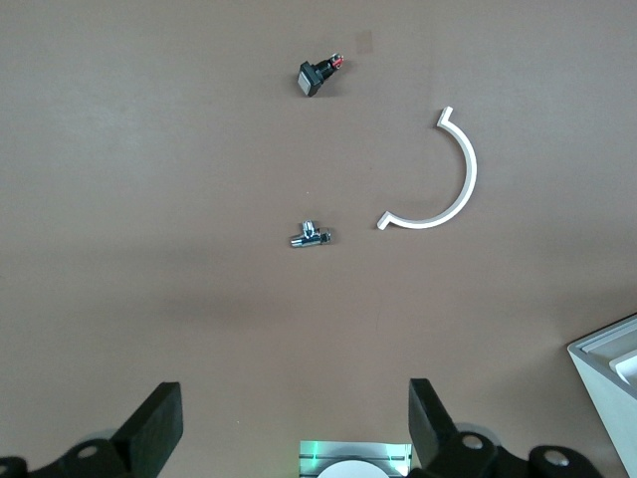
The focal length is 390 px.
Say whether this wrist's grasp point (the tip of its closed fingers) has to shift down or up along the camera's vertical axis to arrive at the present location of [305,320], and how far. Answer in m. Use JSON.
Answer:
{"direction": "down", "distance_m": 0.061}

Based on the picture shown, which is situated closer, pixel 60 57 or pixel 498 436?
pixel 60 57

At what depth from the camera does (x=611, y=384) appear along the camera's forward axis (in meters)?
0.514

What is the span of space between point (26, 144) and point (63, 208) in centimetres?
10.6

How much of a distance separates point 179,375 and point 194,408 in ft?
0.214

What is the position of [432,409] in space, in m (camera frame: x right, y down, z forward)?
(0.036, 0.054, 0.124)

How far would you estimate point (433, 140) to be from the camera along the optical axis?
55.7cm

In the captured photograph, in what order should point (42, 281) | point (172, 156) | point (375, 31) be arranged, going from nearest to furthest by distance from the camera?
1. point (375, 31)
2. point (172, 156)
3. point (42, 281)

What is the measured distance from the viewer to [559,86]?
0.535 m

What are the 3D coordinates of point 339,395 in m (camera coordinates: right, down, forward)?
(0.031, 0.255, 0.644)

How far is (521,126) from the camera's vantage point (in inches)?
21.58

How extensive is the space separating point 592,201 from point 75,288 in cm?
81.6

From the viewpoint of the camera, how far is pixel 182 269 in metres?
0.610

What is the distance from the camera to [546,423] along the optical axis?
64.1 centimetres

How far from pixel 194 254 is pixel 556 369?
24.07 inches

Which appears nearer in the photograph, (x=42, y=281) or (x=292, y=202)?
(x=292, y=202)

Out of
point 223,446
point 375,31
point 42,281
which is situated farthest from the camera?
point 223,446

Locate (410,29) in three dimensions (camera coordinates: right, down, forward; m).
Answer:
(0.123, -0.295, 0.528)

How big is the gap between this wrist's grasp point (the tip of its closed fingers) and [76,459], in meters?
0.084

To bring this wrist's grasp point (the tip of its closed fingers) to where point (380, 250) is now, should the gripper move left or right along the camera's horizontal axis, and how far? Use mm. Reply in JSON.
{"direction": "right", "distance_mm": 101}

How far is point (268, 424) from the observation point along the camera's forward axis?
0.660m

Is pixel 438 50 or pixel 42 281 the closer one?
pixel 438 50

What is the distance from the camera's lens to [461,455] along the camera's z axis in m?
0.099

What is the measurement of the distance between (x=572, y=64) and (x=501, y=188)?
19.0 centimetres

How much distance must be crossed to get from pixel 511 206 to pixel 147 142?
1.802 ft

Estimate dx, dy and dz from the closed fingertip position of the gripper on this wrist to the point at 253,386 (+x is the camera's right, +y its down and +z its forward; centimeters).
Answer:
(-10.5, 17.9, 48.2)

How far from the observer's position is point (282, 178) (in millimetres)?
576
